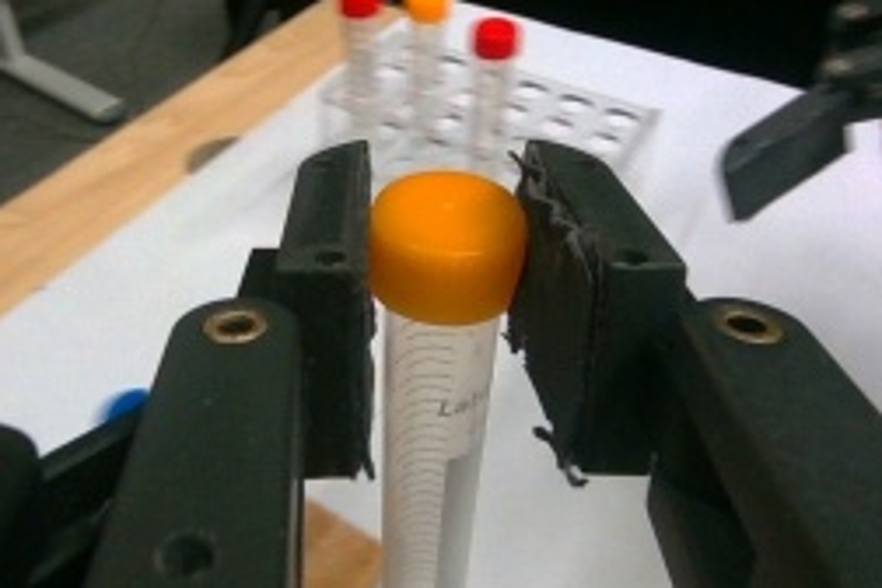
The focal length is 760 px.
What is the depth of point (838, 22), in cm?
22.3
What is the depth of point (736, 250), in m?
0.399
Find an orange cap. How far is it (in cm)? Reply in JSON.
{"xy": [449, 229], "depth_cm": 8.9}
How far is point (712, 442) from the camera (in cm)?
6.2
